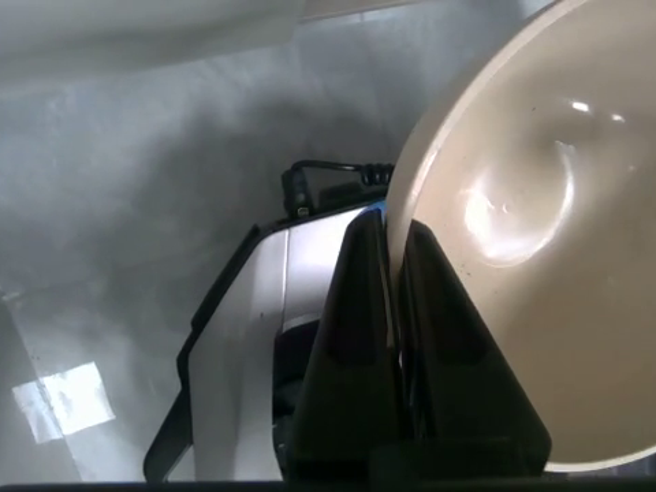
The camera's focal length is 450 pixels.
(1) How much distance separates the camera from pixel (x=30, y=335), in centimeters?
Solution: 60.5cm
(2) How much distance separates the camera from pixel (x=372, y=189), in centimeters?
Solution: 43.6cm
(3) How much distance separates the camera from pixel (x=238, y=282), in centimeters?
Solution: 41.8cm
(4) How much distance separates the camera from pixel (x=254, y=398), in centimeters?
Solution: 44.4cm
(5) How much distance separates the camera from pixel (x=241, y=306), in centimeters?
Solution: 42.4cm
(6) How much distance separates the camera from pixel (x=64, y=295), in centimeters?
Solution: 59.9cm
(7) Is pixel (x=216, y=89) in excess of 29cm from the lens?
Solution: yes
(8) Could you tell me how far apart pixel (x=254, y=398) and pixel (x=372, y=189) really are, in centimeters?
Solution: 23.8cm
